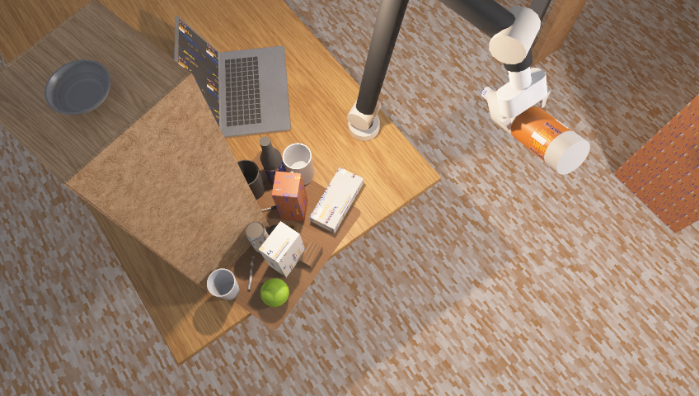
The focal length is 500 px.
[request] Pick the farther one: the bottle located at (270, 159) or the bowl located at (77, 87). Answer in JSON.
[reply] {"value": "bottle"}
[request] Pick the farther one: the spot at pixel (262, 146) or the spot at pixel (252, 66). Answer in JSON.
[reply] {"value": "spot at pixel (252, 66)"}
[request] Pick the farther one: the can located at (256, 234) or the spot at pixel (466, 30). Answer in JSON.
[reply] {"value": "spot at pixel (466, 30)"}
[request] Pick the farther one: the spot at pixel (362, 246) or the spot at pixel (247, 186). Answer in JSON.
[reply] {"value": "spot at pixel (362, 246)"}
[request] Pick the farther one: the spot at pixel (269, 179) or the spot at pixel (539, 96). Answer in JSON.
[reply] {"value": "spot at pixel (269, 179)"}
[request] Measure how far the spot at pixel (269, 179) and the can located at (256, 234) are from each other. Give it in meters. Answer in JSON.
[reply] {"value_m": 0.23}
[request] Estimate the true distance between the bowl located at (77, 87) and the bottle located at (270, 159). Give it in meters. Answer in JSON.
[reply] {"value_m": 0.64}
